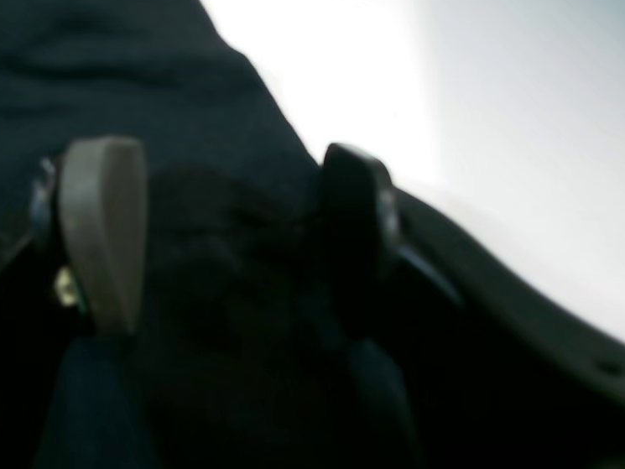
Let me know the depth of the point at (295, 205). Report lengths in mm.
113
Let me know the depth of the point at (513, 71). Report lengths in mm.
139
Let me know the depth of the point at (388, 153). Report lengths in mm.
129
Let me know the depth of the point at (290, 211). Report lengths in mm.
113
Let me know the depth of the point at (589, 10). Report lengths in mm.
146
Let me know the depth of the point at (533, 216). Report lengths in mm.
131
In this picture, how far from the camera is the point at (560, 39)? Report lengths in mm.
143
